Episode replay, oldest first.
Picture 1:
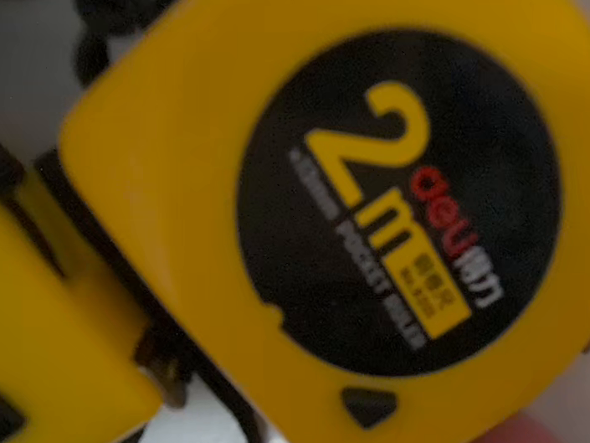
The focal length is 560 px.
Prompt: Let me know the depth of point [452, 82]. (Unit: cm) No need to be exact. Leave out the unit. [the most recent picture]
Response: 6

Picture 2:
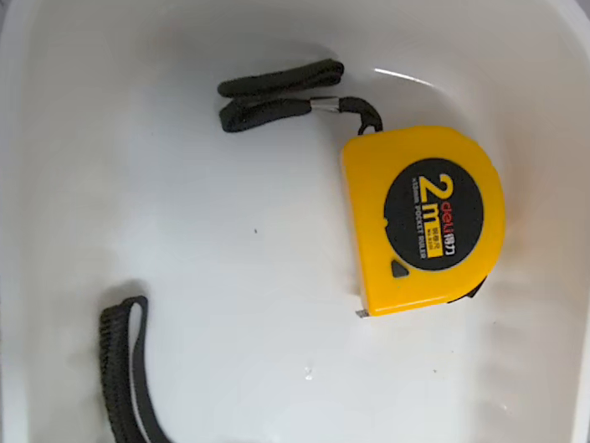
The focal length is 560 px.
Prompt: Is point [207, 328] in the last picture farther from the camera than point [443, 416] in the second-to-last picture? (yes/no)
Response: yes

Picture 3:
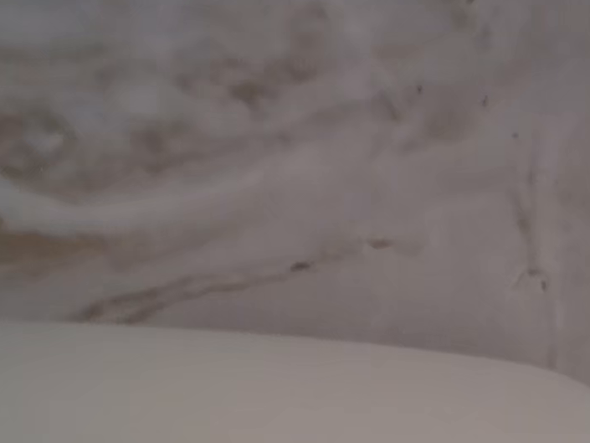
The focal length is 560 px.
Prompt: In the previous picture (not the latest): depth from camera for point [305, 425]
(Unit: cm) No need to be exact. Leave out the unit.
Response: 21

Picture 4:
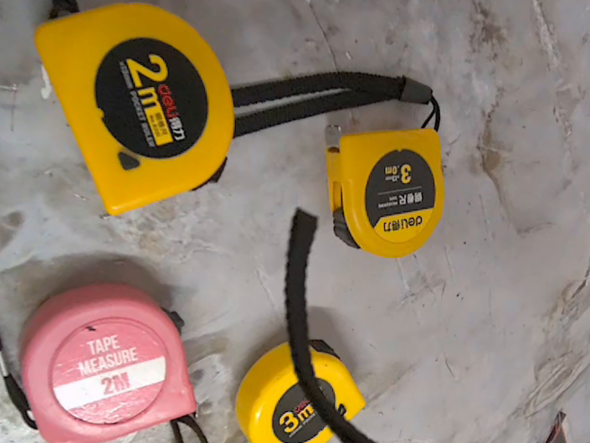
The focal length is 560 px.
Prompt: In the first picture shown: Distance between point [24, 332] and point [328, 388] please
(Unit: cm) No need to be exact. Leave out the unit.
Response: 3

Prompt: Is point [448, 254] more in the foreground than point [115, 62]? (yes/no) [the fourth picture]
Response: no

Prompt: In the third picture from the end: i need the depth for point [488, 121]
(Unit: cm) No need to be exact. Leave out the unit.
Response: 22

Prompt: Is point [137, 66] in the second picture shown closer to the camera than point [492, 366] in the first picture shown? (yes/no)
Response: no

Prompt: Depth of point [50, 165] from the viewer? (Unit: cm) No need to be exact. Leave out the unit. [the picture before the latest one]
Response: 8

